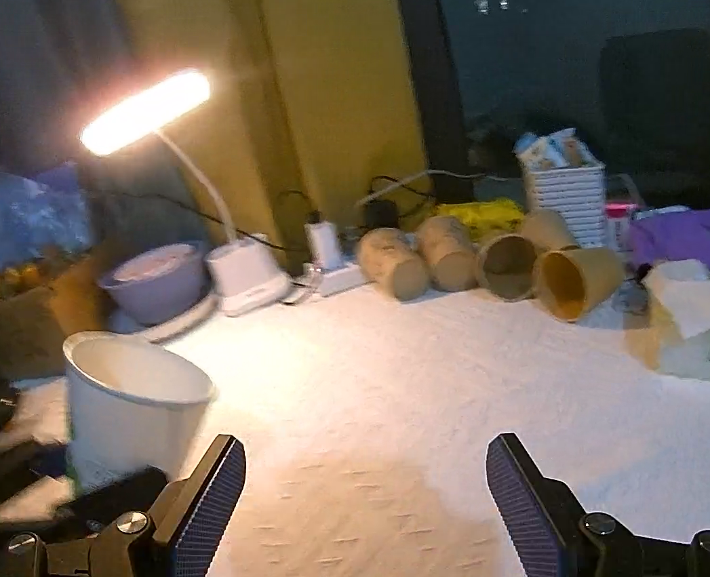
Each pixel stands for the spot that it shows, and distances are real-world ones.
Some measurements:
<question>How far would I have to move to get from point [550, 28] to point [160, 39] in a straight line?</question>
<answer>57.4 cm</answer>
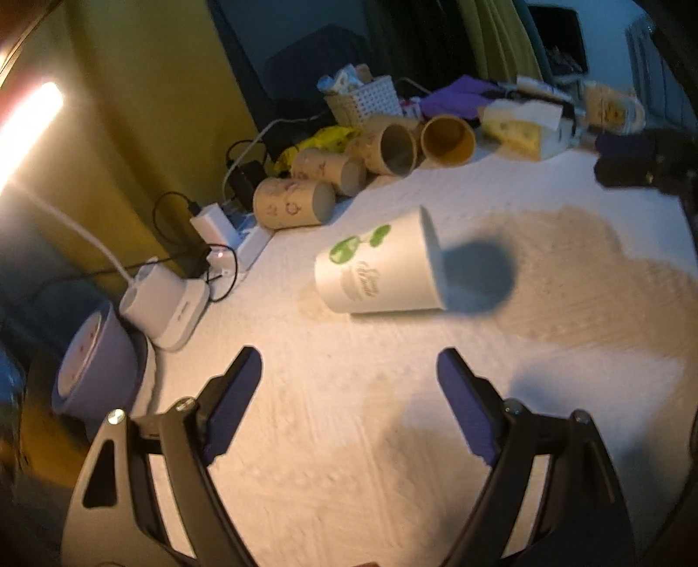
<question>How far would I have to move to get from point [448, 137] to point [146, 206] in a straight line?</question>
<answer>40.5 cm</answer>
